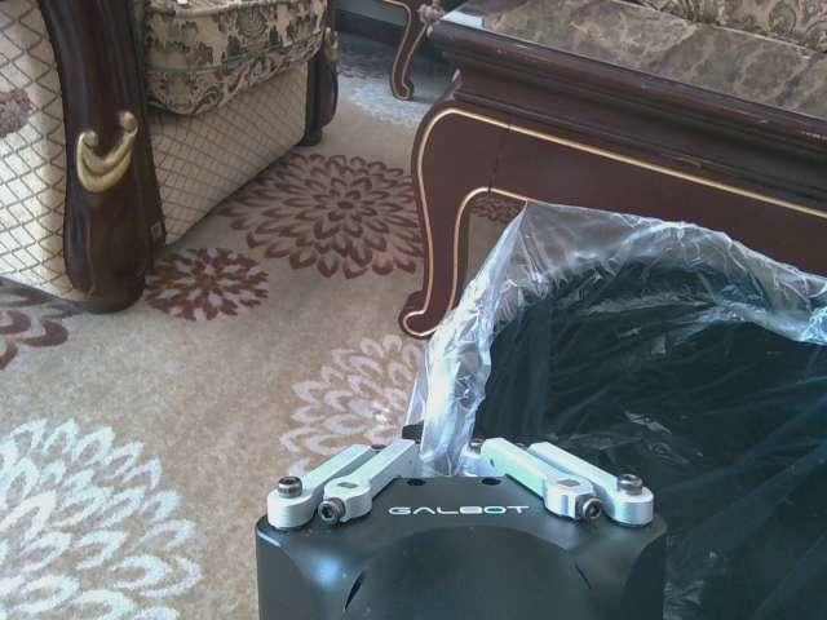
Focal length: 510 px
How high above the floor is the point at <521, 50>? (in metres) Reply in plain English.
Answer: It's 0.500 m up.
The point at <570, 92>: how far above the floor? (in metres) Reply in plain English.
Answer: Its height is 0.468 m.
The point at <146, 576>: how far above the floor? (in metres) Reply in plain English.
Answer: Its height is 0.000 m.
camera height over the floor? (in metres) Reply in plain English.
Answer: The camera is at 0.620 m.
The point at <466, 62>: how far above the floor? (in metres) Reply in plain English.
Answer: It's 0.469 m up.
